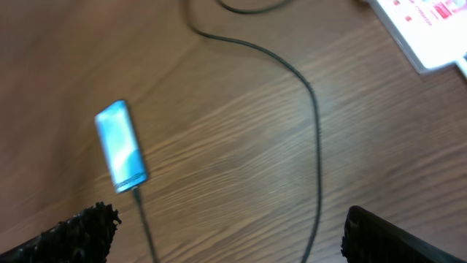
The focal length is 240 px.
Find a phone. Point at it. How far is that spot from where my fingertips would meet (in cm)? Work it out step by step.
Where the fingertips would meet: pixel (231, 217), depth ≈ 9.5 cm
Phone: pixel (124, 158), depth ≈ 42.1 cm
Forward = object depth - fingertip depth = 42.1 - 9.5 = 32.6 cm
Right of the fingertips ≈ -19.1 cm
Down from the fingertips ≈ 1.4 cm
Total distance = √(forward² + right² + down²) = √(32.6² + (-19.1)² + 1.4²) = 37.8 cm
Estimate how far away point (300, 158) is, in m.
0.31
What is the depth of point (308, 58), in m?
0.31
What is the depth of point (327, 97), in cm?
30.1
